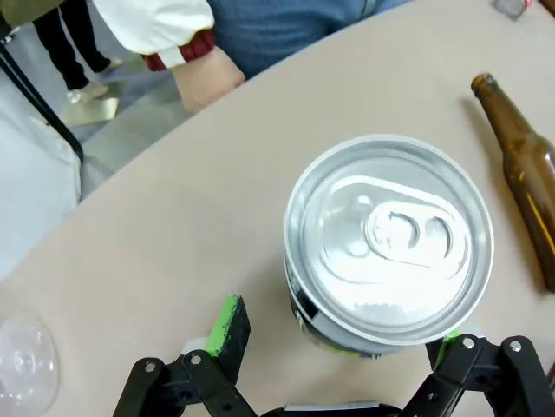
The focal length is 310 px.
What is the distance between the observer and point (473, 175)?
0.728 ft

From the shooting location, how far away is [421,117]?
24.3cm

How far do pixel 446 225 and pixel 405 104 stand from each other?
0.694 feet

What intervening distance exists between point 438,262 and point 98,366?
0.211 meters

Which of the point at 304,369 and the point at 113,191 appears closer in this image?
the point at 304,369

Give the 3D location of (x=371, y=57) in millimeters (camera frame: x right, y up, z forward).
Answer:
(91, 151, 270)

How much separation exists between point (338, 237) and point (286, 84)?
216 mm

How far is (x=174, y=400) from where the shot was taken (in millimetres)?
89

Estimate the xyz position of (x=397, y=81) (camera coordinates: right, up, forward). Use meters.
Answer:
(0.111, 0.122, 0.259)

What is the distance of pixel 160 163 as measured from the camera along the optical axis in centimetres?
22.7

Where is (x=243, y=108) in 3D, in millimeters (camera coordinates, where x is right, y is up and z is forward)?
(-28, 85, 245)

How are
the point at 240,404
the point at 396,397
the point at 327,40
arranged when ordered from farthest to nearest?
the point at 327,40, the point at 396,397, the point at 240,404

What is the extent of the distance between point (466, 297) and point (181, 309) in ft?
0.545

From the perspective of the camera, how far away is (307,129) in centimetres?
23.7

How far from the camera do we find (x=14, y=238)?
27.32 inches

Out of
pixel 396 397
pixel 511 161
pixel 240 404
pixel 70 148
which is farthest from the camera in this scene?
pixel 70 148

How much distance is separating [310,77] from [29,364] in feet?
1.101

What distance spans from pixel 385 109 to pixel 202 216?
172 millimetres

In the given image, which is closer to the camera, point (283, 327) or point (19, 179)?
point (283, 327)

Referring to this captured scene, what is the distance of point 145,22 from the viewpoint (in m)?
0.276

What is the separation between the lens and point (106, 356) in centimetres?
17.4

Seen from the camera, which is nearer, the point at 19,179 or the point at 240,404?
the point at 240,404

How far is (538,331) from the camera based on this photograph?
0.173 m
